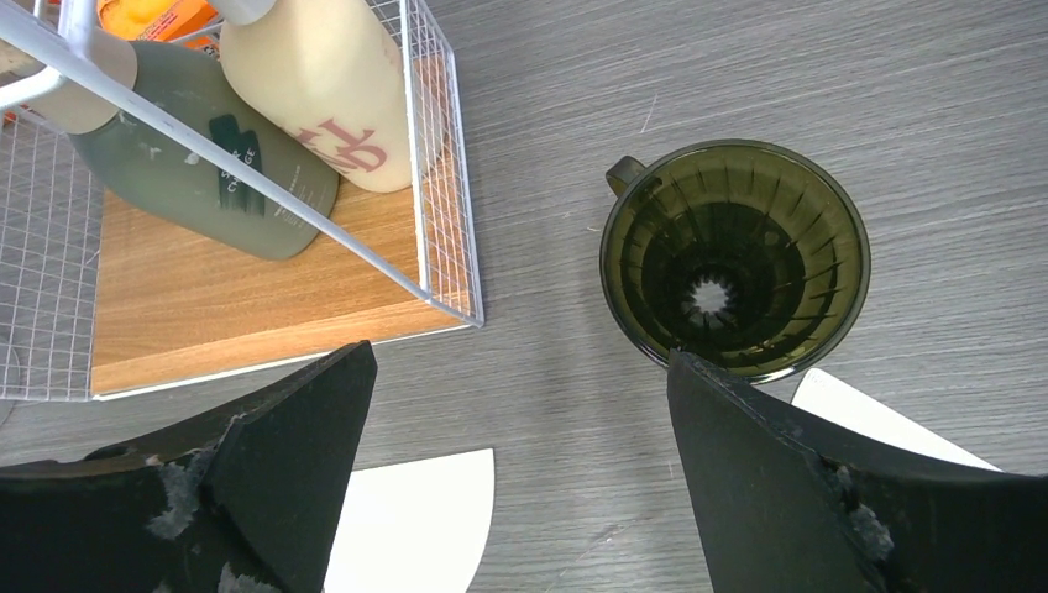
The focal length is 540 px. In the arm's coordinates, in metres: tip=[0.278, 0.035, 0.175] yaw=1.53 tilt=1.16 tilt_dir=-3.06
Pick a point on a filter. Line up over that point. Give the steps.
Filter: at (737, 246)
Where the gripper would land: (599, 400)
Offset right in the picture ≈ 0.076 m
Offset up in the picture ≈ 0.073 m
Picture right, in the arm's axes = (cos(yaw), sin(yaw)) = (cos(1.53), sin(1.53)) = (0.041, 0.999)
Picture up, in the arm's axes = (-sin(yaw), cos(yaw)) = (-0.999, 0.041)
Move = offset right * picture right + offset up * picture up = 0.076 * (0.041, 0.999) + 0.073 * (-0.999, 0.041) = (-0.070, 0.079) m
Goal = tip + move = (0.278, 0.035) + (-0.070, 0.079) = (0.208, 0.114) m
Length of the move = sqrt((-0.070)^2 + 0.079^2) = 0.106 m
Lined up before the move (within 0.02 m)? 0.106 >= 0.02, so no
